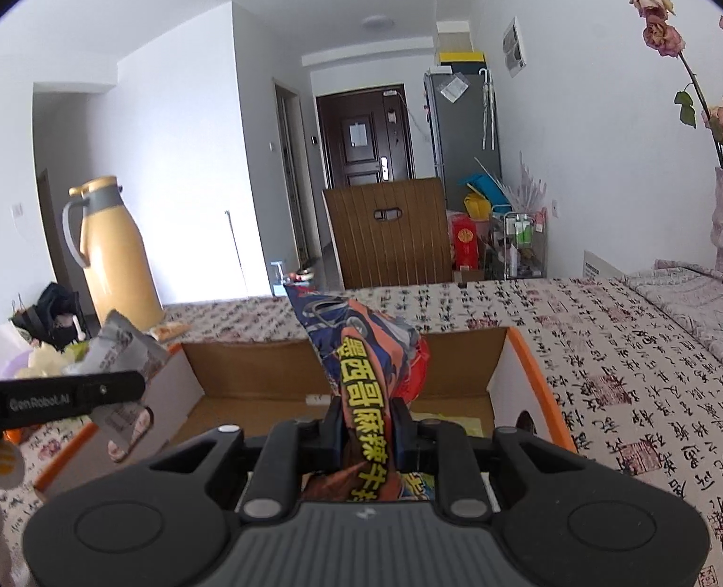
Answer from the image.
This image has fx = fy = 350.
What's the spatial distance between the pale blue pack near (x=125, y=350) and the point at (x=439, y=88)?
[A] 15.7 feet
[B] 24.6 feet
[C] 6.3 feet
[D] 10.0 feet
D
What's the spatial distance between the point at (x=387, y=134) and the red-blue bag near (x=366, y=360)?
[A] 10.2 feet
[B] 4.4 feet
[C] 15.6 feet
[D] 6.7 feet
C
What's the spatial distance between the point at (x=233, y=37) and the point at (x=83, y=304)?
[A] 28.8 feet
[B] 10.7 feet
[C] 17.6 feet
B
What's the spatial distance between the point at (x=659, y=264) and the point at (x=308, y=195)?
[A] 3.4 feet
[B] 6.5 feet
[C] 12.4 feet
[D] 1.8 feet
C
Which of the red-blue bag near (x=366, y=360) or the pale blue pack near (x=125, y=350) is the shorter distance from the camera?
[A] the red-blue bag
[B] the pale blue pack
A
